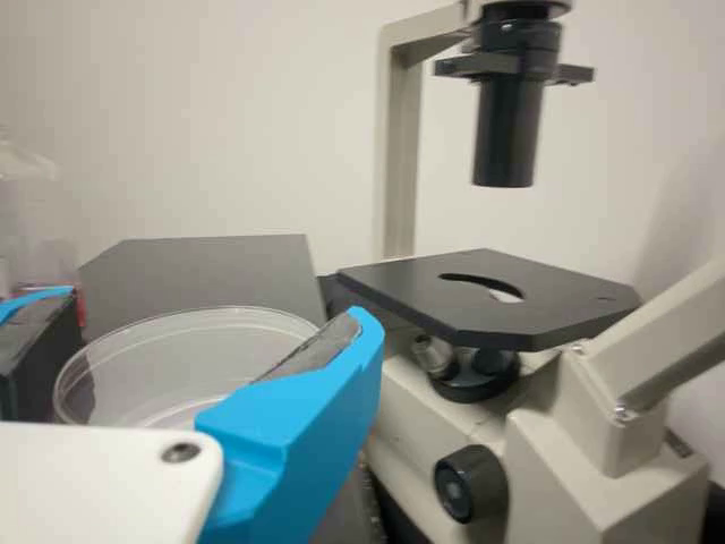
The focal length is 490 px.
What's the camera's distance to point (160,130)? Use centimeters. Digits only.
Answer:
95.2
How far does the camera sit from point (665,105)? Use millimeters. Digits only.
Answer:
513
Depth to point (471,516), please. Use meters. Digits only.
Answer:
0.307
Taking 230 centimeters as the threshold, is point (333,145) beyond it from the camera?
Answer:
no
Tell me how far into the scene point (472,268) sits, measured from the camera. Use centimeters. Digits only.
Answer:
43.3
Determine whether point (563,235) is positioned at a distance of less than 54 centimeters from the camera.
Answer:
no
